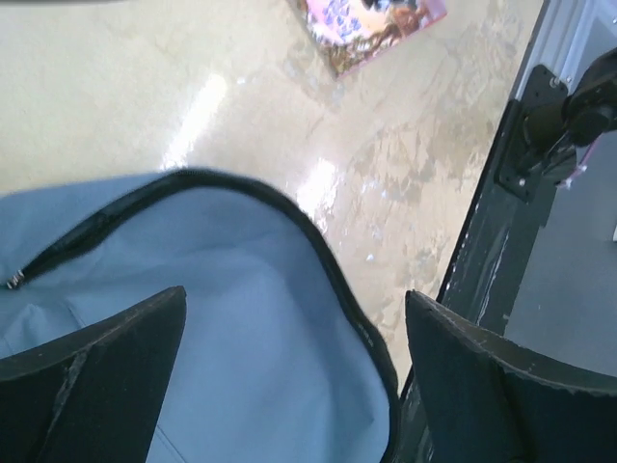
extra camera distance point <530, 150> compared to point <127, 247>: 22 centimetres
less depth (point <447, 142> vs point <443, 362>): Point <443, 362>
point <48, 201> distance from viewpoint: 28 centimetres
point <478, 197> camera distance: 50 centimetres
